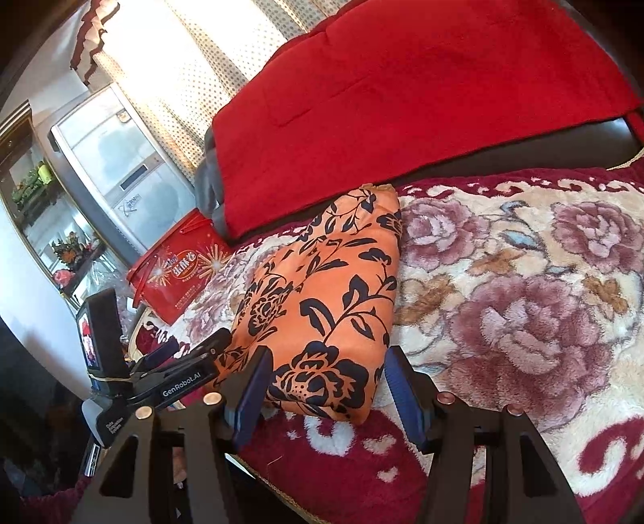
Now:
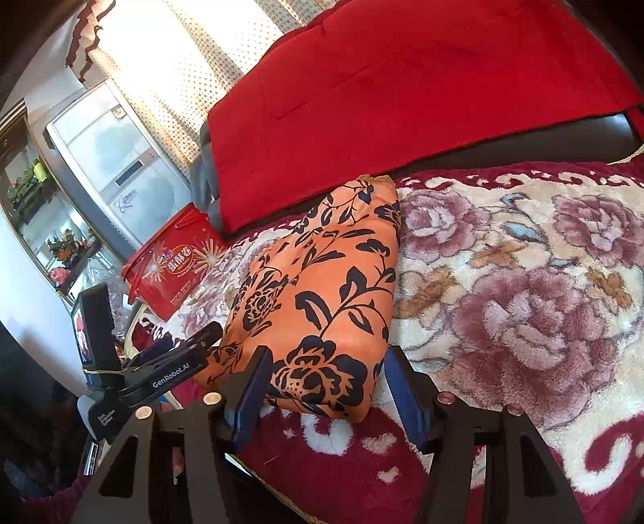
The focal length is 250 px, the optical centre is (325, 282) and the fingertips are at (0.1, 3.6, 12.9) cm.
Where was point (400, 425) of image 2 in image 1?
[400, 426]
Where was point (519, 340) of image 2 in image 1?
[515, 346]
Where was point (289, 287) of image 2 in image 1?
[294, 294]
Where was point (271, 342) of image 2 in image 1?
[276, 346]
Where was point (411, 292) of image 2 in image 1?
[411, 300]
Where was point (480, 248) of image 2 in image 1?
[479, 256]
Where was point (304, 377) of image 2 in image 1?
[308, 381]
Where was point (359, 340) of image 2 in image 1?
[361, 346]
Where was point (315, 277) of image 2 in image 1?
[319, 284]
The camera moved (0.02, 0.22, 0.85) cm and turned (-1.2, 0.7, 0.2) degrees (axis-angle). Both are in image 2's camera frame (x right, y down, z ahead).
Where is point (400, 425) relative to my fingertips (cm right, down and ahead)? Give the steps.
Same point in image 1: (400, 426)
Lens distortion: too large to triangulate
Depth ≈ 14.7 cm
Right of the camera ≈ 5.2 cm
Down from the camera ≈ 9.9 cm
From the fingertips = (right, down, depth) − fingertips = (5.2, 9.9, 14.7) − (0.1, 3.6, 12.9) = (5.1, 6.3, 1.8) cm
Is that point where the fingertips would close? no
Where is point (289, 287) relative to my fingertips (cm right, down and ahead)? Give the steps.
Same point in image 1: (294, 294)
Lens distortion: small
Without the rotation = (294, 294) rotated by (1.2, -0.7, -0.2) degrees = (291, 289)
Disparity in x = 291 − 289 = 2 px, too small to triangulate
Depth ≈ 23.3 cm
Right of the camera = (x − centre x) × depth ÷ focal length = (289 − 325) × 23.3 ÷ 250 = -3.4 cm
Down from the camera = (y − centre y) × depth ÷ focal length = (287 − 282) × 23.3 ÷ 250 = 0.5 cm
From the fingertips = (right, down, depth) − fingertips = (-3.4, 0.5, 23.3) − (0.1, 3.6, 12.9) = (-3.5, -3.1, 10.4) cm
Is that point where the fingertips would close? no
